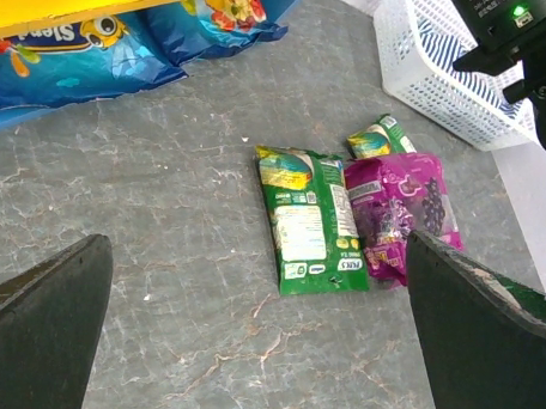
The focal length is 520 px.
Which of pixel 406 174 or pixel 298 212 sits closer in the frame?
pixel 298 212

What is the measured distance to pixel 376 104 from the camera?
0.797 m

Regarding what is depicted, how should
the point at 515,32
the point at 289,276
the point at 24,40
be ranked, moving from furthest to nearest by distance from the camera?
the point at 289,276 → the point at 24,40 → the point at 515,32

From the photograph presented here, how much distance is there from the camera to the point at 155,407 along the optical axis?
39.8 cm

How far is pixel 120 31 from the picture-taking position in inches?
17.73

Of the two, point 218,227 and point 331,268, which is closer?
point 218,227

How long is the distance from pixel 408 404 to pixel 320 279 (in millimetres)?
168

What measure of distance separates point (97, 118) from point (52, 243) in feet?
0.431

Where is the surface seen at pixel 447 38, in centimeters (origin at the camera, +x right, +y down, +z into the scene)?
(32.0, -30.5, 94.3)

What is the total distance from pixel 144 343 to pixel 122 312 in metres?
0.030

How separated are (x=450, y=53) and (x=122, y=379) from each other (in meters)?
0.788

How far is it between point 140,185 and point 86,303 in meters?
0.354

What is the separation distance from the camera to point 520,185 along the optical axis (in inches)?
38.43

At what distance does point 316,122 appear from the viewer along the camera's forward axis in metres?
0.680

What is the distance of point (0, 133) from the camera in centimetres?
40.7

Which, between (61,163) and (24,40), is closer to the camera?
(24,40)

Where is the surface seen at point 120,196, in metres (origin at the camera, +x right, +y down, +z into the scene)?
(-0.135, -0.007, 0.453)

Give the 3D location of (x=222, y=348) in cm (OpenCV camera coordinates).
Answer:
(-4.5, 12.5, 45.4)

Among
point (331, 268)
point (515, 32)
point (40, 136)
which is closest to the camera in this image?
point (515, 32)

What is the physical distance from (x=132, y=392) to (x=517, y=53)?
13.46 inches

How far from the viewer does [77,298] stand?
120 mm

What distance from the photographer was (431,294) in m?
0.128

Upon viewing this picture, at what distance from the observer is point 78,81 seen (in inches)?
16.80
